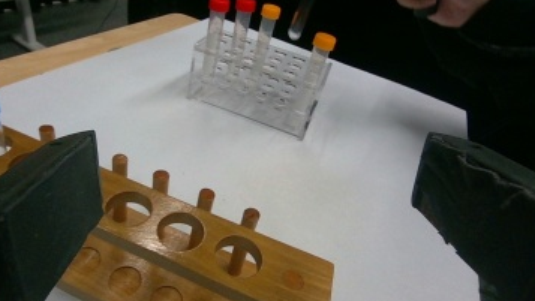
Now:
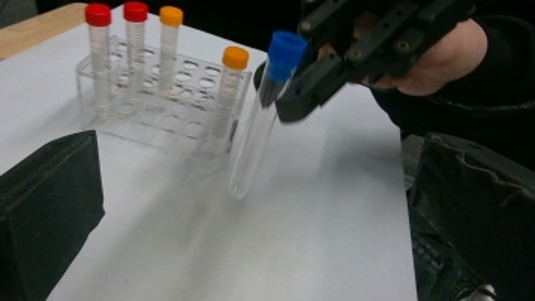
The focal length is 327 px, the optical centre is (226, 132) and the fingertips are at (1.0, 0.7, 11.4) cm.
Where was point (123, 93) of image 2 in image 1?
[224, 71]
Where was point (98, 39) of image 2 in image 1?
[215, 23]
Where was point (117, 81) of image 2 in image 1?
[222, 60]
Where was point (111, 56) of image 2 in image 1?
[220, 40]
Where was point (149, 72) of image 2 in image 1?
[246, 56]
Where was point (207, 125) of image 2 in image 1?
[292, 101]
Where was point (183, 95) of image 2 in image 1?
[274, 74]
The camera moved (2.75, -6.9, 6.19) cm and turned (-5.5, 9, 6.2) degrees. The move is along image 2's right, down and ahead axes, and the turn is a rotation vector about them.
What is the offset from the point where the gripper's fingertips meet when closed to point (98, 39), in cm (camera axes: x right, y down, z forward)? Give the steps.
Same point in image 1: (215, 23)
Lens distortion: small
Without the rotation = (215, 23) rotated by (5.5, -9, -6.2) degrees = (147, -11)
Shift in y = -11 - 39 = -50 px
Pixels from centre = -11 - 132 = -143 px
Depth = (focal length × move down - pixels from centre × move ahead) / shift = (327 × (-6.9) - (-143) × 6.19) / (-50) = (-2256.3 - (-885.17)) / (-50) = -1371.13 / (-50) = 27.4 cm
Right of the camera = (x - centre x) × depth / focal length = (98 - 226) × 27.4 / 327 = -10.7 cm
Down from the camera = (y - centre y) × depth / focal length = (39 - 132) × 27.4 / 327 = -7.8 cm
From the fingertips = (right, down, depth) - fingertips = (-10.7, -7.8, 27.4) - (1.0, 0.7, 11.4) = (-11.7, -8.5, 16.0) cm
Would the fingertips close on that exact spot? no
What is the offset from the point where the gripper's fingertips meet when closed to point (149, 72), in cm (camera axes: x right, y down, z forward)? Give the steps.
Same point in image 1: (246, 56)
Lens distortion: small
Without the rotation = (246, 56) rotated by (5.5, -9, -6.2) degrees = (184, 23)
Shift in y = 23 - 72 = -49 px
Pixels from centre = 23 - 132 = -109 px
Depth = (focal length × move down - pixels from centre × move ahead) / shift = (327 × (-6.9) - (-109) × 6.19) / (-49) = (-2256.3 - (-674.71)) / (-49) = -1581.59 / (-49) = 32.3 cm
Right of the camera = (x - centre x) × depth / focal length = (149 - 226) × 32.3 / 327 = -7.6 cm
Down from the camera = (y - centre y) × depth / focal length = (72 - 132) × 32.3 / 327 = -5.9 cm
From the fingertips = (right, down, depth) - fingertips = (-7.6, -5.9, 32.3) - (1.0, 0.7, 11.4) = (-8.6, -6.6, 20.9) cm
Would the fingertips close on that exact spot? no
